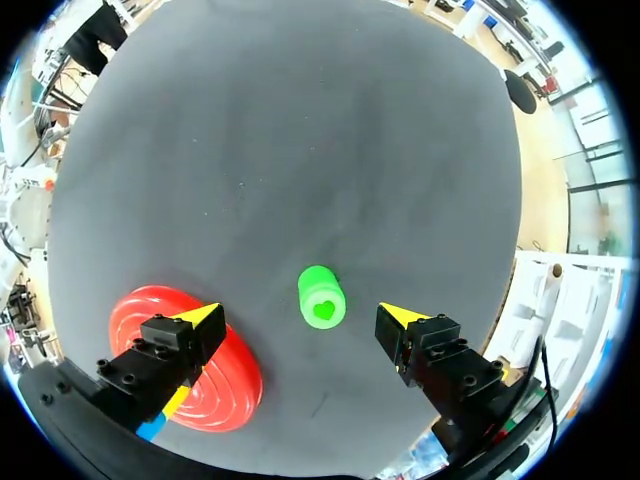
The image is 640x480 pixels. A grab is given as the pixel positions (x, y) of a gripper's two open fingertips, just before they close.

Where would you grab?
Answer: [[286, 298], [354, 283]]

